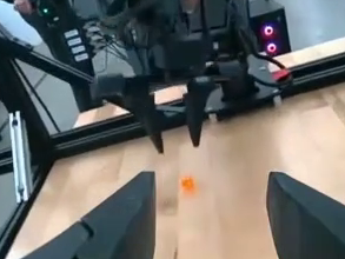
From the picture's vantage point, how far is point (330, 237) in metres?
0.07

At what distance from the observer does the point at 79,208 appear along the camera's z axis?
53.2 cm

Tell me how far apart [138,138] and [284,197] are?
1.878 ft

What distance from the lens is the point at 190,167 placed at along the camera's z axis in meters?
0.53

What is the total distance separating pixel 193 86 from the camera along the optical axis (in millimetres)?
463

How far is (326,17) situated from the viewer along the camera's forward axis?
3.05 m

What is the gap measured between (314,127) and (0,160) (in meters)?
0.56

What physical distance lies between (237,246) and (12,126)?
43.3 cm

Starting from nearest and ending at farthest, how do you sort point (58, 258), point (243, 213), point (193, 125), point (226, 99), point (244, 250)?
1. point (58, 258)
2. point (244, 250)
3. point (243, 213)
4. point (193, 125)
5. point (226, 99)

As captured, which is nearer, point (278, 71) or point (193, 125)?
point (193, 125)

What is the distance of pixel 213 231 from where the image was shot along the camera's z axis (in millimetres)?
415

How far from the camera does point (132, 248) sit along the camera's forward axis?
0.07 meters

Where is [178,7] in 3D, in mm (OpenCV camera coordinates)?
(7, -135, 421)

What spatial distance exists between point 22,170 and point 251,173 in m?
0.36

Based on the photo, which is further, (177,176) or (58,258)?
(177,176)

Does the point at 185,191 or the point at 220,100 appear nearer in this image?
the point at 185,191

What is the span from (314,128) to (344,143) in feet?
0.17

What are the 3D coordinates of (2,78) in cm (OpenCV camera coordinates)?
(-27.0, -8.2, 61.4)

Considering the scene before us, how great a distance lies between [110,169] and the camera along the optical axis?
0.60 meters

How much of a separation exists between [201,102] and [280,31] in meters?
2.10

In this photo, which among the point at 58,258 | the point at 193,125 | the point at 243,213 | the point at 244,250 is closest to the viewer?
the point at 58,258

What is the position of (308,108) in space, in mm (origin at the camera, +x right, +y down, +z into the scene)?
(204, -31, 566)

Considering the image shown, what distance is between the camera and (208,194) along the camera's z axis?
47.0 cm
